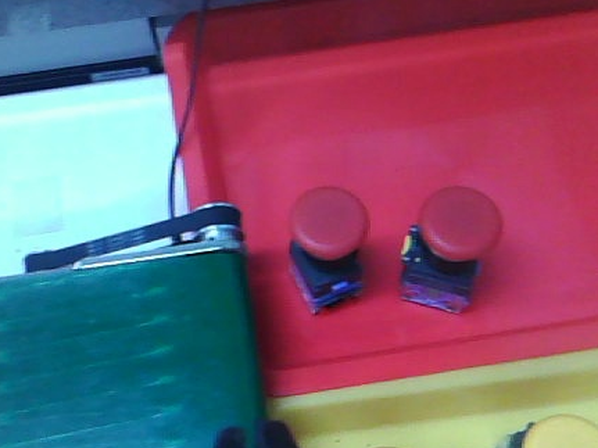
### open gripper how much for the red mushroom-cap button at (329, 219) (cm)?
3.7 cm

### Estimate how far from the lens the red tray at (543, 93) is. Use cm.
44.0 cm

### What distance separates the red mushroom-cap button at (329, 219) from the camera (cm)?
32.6 cm

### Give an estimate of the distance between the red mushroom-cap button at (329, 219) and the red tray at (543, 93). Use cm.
21.0 cm

